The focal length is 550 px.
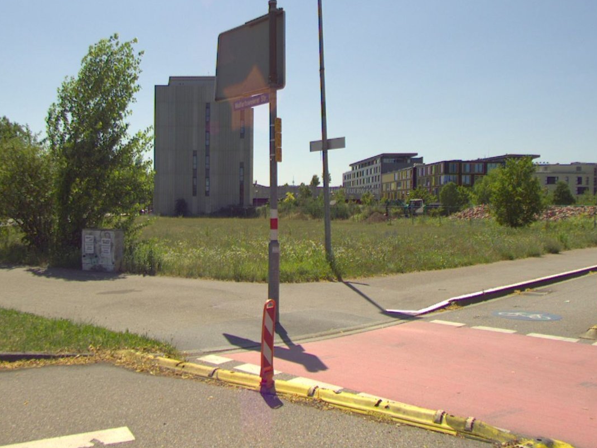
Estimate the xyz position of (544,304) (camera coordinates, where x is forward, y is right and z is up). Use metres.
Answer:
(10.40, 4.18, -1.33)

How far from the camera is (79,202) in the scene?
14555 mm

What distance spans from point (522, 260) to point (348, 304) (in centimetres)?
1006

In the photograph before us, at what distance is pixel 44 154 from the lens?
50.9ft

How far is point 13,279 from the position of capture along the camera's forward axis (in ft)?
37.3

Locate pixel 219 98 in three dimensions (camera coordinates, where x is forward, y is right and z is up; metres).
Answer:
(8.80, -1.28, 1.94)

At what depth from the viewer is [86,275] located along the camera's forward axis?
1209 centimetres

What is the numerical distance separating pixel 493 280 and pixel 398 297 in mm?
3427

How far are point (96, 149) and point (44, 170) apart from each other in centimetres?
279

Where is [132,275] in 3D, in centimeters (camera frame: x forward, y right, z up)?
(1205, -373, -112)

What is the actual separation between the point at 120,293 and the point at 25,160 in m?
8.13

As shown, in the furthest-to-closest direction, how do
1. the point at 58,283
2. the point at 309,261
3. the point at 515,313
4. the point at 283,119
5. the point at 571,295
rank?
the point at 309,261
the point at 571,295
the point at 58,283
the point at 515,313
the point at 283,119

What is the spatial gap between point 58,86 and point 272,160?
9.48 m

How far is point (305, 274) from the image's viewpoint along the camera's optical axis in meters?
12.3

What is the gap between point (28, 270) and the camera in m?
12.7

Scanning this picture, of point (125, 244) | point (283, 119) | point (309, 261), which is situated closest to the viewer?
point (283, 119)

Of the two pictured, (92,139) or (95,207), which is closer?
(92,139)

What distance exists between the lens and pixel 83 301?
892 cm

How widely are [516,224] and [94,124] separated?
111ft

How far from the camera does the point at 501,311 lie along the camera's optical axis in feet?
31.4

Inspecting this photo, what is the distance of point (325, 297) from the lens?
1020cm

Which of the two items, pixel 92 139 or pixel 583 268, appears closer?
pixel 92 139
